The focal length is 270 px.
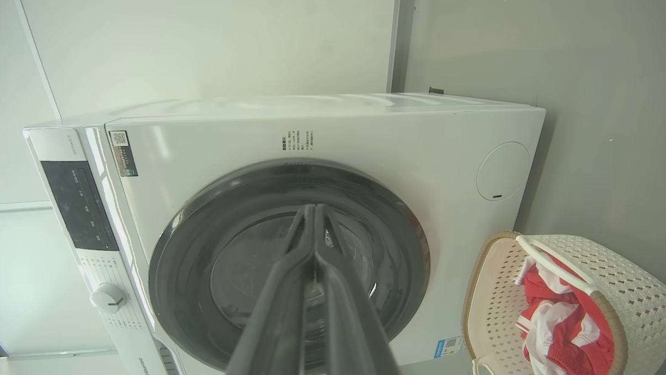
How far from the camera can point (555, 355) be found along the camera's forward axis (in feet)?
1.255

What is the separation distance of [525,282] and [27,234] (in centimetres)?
203.4

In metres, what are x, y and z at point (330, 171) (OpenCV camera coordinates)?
(-0.004, -0.025, 0.413)

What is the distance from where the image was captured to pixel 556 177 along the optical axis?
0.487 meters

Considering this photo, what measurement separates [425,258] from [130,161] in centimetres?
50.3

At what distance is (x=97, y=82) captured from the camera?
1.057 m

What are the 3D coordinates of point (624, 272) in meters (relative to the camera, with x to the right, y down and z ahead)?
(0.370, 0.107, 0.327)

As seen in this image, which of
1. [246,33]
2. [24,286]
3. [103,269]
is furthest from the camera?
[24,286]

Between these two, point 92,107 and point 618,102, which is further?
point 92,107

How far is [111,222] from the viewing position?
446 mm

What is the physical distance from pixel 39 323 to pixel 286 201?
214.3 centimetres

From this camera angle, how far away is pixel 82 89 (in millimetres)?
1059

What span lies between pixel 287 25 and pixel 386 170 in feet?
2.941

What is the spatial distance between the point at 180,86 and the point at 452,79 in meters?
1.010

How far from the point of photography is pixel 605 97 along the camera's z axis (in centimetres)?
40.5

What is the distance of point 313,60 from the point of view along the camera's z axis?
44.59 inches

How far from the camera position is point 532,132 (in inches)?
18.80

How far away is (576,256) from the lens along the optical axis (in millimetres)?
352

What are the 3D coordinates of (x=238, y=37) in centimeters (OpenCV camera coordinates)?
(-36.5, -57.4, 106.5)

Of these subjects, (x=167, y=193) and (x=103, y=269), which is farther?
(x=103, y=269)

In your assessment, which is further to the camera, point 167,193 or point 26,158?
point 26,158

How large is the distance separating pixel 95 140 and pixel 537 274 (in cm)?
74.5

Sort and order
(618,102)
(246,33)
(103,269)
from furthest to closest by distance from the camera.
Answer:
(246,33), (103,269), (618,102)
